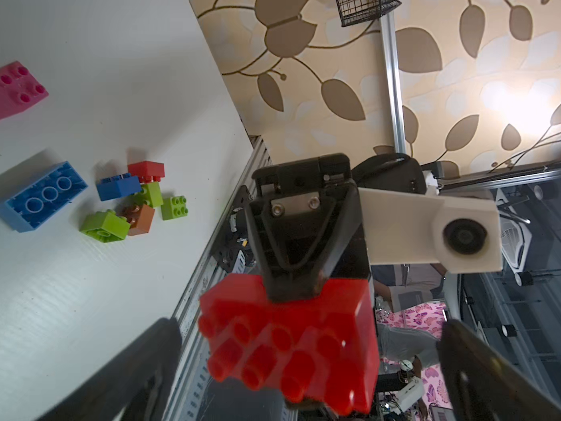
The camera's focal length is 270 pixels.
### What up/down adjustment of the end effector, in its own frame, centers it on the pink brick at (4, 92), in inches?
Up by 1.9 in

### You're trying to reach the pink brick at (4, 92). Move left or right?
Left

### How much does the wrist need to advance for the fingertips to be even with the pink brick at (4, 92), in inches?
6.6 in

